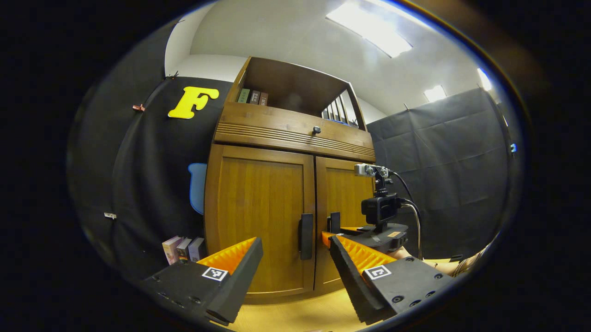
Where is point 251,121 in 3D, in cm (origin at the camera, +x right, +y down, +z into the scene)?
(-11.7, -14.6, 38.4)

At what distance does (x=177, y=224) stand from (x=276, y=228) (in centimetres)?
62.7

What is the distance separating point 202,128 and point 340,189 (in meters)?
0.82

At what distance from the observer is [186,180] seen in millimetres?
629

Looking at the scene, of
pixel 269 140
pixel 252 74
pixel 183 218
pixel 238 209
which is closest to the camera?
pixel 238 209

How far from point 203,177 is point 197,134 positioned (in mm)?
291

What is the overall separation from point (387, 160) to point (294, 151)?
3.748 ft

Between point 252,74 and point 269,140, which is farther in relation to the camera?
point 252,74

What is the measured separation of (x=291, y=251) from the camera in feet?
1.06

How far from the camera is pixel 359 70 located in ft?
5.68

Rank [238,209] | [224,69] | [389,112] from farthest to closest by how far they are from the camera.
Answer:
[389,112] → [224,69] → [238,209]

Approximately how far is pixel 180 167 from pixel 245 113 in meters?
0.56

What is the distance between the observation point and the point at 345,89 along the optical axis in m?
0.77

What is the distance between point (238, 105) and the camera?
38.7 cm

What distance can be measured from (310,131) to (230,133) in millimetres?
237

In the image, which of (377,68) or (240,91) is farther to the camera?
(377,68)

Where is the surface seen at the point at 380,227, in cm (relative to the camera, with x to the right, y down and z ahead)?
(17.0, 13.4, 23.3)

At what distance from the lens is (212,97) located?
2.626ft

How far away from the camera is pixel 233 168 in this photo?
32.9 cm

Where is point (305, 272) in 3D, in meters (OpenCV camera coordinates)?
(0.033, 0.334, 0.314)

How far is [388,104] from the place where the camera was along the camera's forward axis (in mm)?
2398

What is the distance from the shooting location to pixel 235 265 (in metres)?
0.08

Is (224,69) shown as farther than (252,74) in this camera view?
Yes
